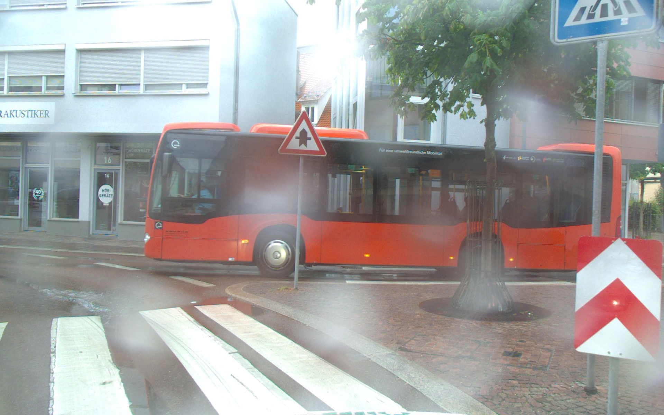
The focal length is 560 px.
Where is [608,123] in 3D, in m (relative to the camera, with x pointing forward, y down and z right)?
(19.64, -2.71, 9.53)

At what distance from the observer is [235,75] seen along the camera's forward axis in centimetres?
1816

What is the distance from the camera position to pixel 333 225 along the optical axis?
11622mm

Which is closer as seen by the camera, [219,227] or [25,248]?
[219,227]

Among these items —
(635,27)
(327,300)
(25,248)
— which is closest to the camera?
(635,27)

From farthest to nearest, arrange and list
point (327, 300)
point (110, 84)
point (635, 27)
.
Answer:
point (110, 84), point (327, 300), point (635, 27)

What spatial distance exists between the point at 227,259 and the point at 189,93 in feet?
25.8

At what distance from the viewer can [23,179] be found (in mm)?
19597

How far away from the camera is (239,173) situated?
11299 millimetres

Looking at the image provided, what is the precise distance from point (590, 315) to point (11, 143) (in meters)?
22.3

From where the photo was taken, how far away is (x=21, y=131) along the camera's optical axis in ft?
57.6

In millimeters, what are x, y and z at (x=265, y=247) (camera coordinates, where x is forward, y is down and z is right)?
(12018, 885, -1551)

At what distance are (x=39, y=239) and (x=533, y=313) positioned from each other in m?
18.2

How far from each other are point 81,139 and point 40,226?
11.3ft

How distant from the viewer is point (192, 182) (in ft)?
36.7

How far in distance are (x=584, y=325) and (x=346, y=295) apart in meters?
5.87

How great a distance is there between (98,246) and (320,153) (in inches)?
405

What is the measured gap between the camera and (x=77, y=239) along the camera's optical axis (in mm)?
18372

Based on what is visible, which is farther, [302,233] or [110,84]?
[110,84]

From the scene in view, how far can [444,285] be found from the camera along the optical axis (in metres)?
10.5

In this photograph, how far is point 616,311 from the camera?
365cm

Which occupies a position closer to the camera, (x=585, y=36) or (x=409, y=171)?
(x=585, y=36)

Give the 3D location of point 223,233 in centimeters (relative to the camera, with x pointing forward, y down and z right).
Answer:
(1125, 56, -229)
